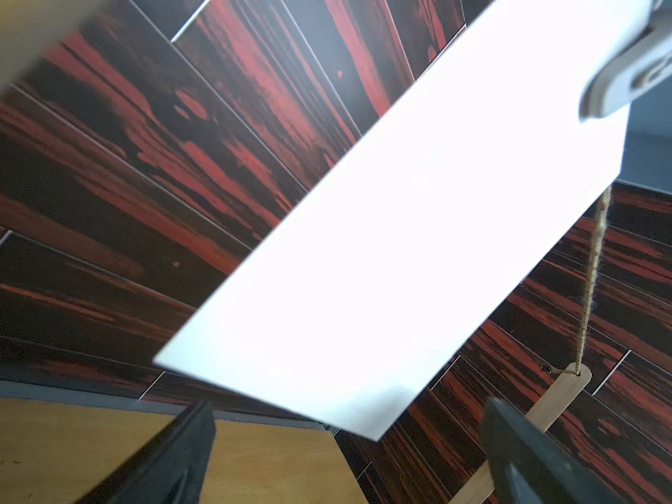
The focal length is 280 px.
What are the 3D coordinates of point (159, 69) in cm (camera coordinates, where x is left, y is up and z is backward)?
(15.9, 15.5, -26.1)

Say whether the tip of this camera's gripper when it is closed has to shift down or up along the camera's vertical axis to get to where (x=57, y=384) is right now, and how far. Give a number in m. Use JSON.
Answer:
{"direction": "down", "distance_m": 0.099}

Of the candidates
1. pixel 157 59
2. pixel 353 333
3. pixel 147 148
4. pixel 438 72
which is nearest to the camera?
pixel 438 72

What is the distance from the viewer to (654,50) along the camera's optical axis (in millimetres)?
71

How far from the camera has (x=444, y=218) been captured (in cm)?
7.8

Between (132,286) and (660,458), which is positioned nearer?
(132,286)

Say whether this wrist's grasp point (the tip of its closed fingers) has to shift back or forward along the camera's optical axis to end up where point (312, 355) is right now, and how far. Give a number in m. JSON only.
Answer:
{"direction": "back", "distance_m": 0.017}

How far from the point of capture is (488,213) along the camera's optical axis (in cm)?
8.5

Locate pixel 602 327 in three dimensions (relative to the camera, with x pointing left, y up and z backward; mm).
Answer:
(-541, -143, -558)

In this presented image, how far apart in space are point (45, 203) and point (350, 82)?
338 mm

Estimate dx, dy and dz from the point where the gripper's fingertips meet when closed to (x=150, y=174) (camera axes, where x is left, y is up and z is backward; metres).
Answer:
(0.193, 0.126, -0.202)

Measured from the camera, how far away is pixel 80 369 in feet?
1.174

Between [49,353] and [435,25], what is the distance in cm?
61.7

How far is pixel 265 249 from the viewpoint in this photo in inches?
2.33

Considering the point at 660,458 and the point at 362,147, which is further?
the point at 660,458

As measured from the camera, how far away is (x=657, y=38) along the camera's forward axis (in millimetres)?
71

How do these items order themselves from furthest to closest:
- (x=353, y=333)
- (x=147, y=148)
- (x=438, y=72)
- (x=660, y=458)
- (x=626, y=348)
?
(x=626, y=348), (x=660, y=458), (x=147, y=148), (x=353, y=333), (x=438, y=72)

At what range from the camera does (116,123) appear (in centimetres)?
26.4

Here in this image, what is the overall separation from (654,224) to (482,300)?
79.3 cm

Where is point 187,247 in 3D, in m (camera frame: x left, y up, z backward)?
(0.181, 0.005, -0.350)

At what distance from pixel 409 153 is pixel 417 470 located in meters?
0.756

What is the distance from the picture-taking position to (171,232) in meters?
0.333

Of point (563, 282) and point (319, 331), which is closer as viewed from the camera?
point (319, 331)

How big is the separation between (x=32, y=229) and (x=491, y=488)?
0.388 metres

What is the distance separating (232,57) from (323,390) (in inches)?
12.30

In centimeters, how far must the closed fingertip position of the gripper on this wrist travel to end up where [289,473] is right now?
52.8

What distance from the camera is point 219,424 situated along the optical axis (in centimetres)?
47.6
